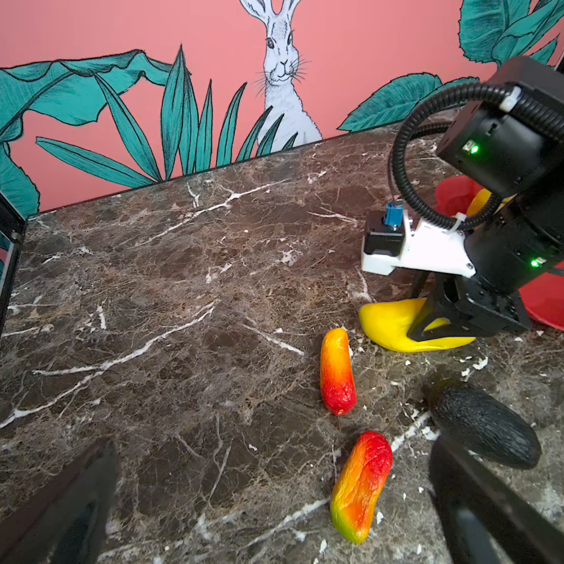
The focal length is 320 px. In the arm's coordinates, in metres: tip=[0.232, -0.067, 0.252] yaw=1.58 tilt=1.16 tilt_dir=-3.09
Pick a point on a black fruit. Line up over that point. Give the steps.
Black fruit: pixel (470, 416)
Spot straight below the gripper: (290, 520)
Error right in the image ≈ 0.164 m
Error up in the image ≈ 0.065 m
Image right, in the arm's axes = (cos(yaw), sin(yaw)) = (cos(1.58), sin(1.58)) = (-0.009, 1.000)
Image up, in the arm's axes = (-sin(yaw), cos(yaw)) = (-1.000, -0.009)
Move = error right × image right + error up × image up = 0.164 × (-0.009, 1.000) + 0.065 × (-1.000, -0.009) = (-0.066, 0.163) m
New position = tip + move = (0.232, -0.067) + (-0.066, 0.163) = (0.166, 0.096) m
Length of the move = √((-0.066)² + 0.163²) = 0.176 m
Already lined up (within 0.02 m)? 0.176 ≥ 0.02, so no
